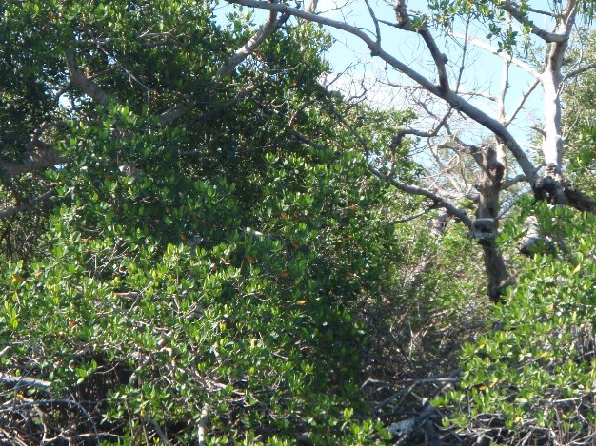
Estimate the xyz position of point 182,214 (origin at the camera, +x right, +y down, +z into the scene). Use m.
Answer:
(-0.86, -0.06, 14.05)

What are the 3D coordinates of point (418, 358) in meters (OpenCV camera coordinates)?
(1.13, 1.28, 17.68)

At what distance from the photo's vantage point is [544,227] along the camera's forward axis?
14.2 meters

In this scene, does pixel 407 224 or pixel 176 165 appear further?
pixel 407 224

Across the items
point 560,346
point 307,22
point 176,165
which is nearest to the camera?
point 560,346

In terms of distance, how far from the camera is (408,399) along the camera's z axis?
16.6m

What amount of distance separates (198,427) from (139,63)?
4573 millimetres

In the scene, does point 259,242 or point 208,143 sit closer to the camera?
point 259,242

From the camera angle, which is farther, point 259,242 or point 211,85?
point 211,85

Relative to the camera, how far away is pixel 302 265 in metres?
13.6

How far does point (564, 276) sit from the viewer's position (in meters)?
12.9

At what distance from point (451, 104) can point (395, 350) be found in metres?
2.79

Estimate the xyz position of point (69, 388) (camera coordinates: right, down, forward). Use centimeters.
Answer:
(-169, 123, 1392)

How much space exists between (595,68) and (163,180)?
33.7 ft

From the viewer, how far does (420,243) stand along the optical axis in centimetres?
2003

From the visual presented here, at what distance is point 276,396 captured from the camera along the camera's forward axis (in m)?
13.3

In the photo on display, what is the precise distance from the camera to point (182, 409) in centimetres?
1291

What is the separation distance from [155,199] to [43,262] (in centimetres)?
146

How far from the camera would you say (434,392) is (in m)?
16.2

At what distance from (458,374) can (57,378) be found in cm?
450

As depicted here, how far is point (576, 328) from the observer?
13567 mm

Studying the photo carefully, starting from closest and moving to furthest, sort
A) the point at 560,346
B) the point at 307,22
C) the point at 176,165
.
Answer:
the point at 560,346, the point at 176,165, the point at 307,22

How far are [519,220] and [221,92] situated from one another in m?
4.32
